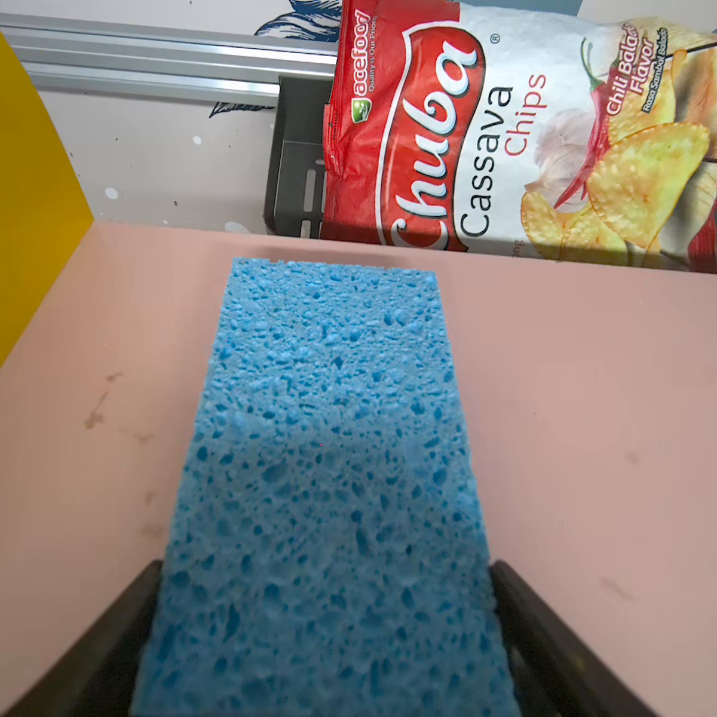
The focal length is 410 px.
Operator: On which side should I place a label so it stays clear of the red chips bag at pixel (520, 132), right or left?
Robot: left
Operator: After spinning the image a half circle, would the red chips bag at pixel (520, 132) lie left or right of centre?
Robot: left
